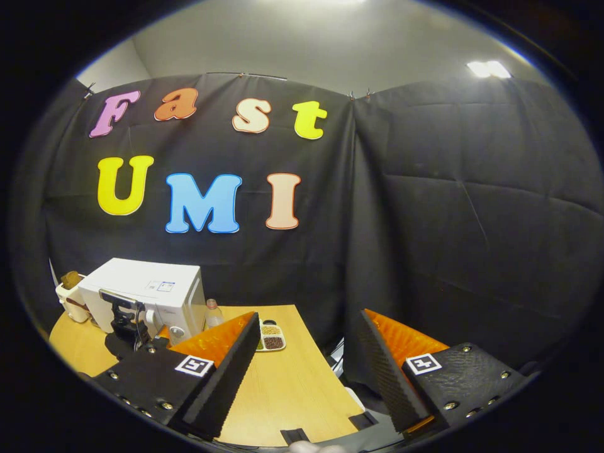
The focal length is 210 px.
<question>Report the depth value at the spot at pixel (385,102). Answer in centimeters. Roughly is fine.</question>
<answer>Depth: 77 cm.</answer>
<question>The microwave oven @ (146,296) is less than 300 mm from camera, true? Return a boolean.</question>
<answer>False</answer>
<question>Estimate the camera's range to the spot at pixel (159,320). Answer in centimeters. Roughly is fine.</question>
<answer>Depth: 40 cm.</answer>
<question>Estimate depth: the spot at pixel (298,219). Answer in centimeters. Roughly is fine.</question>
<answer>101 cm from the camera.</answer>
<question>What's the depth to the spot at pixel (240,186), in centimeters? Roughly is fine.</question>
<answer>It's 88 cm away.</answer>
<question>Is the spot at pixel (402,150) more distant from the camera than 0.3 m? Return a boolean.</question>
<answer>True</answer>
